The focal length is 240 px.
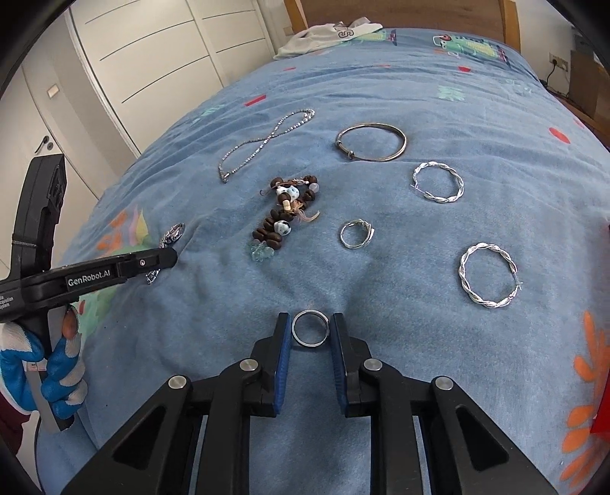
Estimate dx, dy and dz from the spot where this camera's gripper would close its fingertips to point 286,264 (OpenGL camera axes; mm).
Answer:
(-16, 34, -16)

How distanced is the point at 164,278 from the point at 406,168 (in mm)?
218

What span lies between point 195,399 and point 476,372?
0.381 feet

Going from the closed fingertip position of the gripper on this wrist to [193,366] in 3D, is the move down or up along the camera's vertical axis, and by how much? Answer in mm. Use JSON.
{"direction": "down", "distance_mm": 31}

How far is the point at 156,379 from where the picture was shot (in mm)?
126

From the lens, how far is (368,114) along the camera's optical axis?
230mm

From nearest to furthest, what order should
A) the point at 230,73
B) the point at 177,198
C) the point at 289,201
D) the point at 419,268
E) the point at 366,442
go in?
1. the point at 366,442
2. the point at 419,268
3. the point at 289,201
4. the point at 177,198
5. the point at 230,73

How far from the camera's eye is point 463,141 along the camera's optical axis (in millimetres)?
171

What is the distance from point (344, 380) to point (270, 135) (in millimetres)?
267

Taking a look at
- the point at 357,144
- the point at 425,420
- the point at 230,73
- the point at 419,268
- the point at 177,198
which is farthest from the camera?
the point at 230,73

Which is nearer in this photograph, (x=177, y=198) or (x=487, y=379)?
(x=487, y=379)

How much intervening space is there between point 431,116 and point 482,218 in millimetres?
166

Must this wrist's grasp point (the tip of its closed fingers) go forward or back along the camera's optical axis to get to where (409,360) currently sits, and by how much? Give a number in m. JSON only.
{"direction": "back", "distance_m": 0.035}

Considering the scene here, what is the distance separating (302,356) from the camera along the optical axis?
0.111 m

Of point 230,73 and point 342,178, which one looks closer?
point 342,178

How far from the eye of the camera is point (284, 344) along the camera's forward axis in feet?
0.305

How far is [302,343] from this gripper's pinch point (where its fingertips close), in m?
0.018

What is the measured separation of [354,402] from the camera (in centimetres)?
6.5

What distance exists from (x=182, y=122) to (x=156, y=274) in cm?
58.9

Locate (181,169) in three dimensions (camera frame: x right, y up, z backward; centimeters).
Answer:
(-17.8, 12.5, -27.3)

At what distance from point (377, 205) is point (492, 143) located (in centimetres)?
16.2

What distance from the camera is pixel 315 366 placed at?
0.350 ft

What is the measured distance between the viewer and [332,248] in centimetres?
14.0

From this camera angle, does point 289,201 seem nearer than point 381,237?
No

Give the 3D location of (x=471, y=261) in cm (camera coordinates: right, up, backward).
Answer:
(9.1, -0.1, -11.0)

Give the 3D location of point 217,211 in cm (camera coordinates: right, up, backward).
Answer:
(-8.3, 4.3, -19.5)

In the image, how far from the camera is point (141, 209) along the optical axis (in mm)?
260
